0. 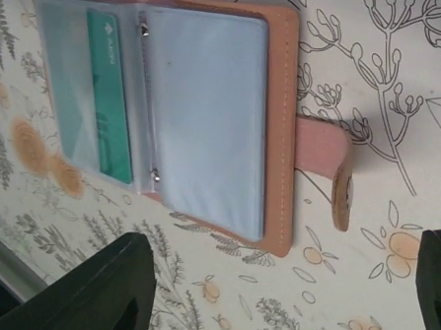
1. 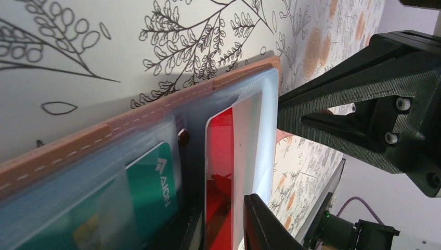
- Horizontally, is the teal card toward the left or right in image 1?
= left
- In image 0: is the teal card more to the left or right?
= left
